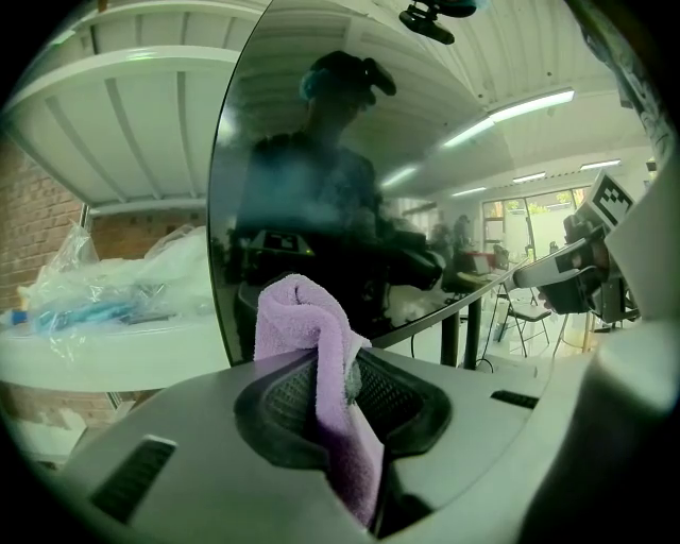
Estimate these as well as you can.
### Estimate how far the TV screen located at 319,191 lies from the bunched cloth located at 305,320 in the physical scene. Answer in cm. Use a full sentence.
The segment joining the bunched cloth located at 305,320 and the TV screen located at 319,191 has a length of 8.4 centimetres.

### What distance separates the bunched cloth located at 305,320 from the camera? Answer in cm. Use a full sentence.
In this image, the depth of the bunched cloth located at 305,320 is roughly 8.5 centimetres.

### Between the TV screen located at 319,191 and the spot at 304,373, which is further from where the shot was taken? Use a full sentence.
Of the spot at 304,373 and the TV screen located at 319,191, the one with the larger depth is the TV screen located at 319,191.

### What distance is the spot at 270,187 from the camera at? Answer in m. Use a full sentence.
From where the picture was taken, the spot at 270,187 is about 0.090 metres away.

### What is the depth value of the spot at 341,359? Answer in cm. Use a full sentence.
The camera is separated from the spot at 341,359 by 7.9 centimetres.

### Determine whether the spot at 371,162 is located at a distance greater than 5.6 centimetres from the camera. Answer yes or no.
yes

